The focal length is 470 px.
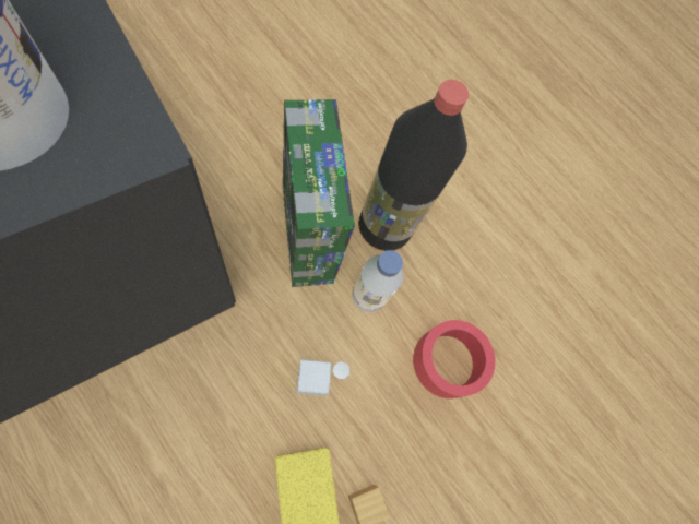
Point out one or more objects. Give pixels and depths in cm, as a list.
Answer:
- bottle (378, 281): 58.7 cm
- cube (368, 505): 57.1 cm
- block (314, 378): 61.0 cm
- box (315, 191): 51.3 cm

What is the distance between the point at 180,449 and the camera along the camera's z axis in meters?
0.596

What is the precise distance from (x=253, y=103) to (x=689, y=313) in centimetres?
79.6

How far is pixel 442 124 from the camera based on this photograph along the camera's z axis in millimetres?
478

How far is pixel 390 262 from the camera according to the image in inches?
22.37

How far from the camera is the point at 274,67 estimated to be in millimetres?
821

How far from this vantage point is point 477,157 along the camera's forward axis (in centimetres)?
81.6

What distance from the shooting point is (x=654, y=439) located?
68.8cm

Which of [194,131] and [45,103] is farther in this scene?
[194,131]

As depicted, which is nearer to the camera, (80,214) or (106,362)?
(80,214)

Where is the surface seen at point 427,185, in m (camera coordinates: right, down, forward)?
(0.089, -0.088, 0.539)

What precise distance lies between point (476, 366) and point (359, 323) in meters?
0.177

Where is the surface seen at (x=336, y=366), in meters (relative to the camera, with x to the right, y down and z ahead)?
(-0.018, 0.145, 0.657)

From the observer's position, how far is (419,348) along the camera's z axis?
651mm

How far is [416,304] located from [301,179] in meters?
0.289

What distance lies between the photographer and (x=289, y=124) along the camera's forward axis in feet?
1.765

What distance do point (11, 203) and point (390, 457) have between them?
51.9 cm

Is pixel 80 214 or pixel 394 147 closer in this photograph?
pixel 80 214
